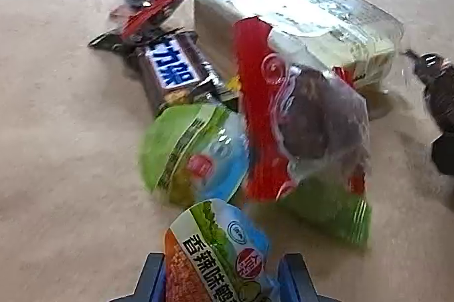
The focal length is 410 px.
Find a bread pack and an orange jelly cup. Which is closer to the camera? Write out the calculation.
Bread pack: pixel (300, 27), depth ≈ 20.1 cm
Orange jelly cup: pixel (218, 294), depth ≈ 9.6 cm
Depths: 9.6 < 20.1
Closer to the camera: orange jelly cup
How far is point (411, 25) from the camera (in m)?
0.32
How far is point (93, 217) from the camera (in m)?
0.14
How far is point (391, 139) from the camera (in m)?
0.20
